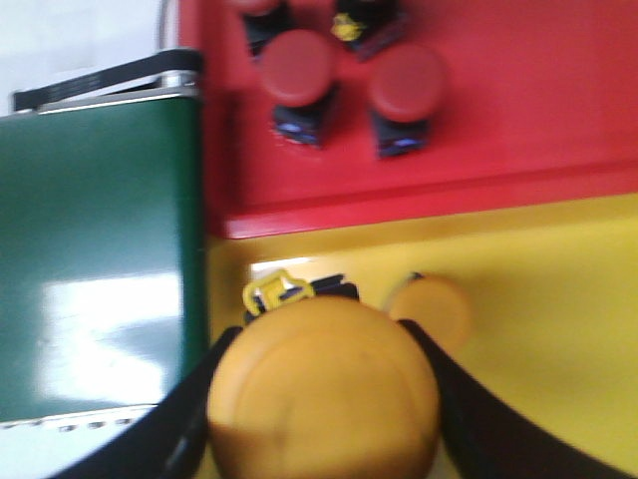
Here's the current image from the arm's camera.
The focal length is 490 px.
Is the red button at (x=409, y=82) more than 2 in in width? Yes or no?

no

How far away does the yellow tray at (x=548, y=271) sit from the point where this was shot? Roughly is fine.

The yellow tray at (x=548, y=271) sits about 12 in away.

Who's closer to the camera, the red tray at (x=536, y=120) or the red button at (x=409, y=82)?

The nearer one is the red button.

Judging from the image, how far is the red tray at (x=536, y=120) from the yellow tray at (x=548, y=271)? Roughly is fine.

approx 4 in

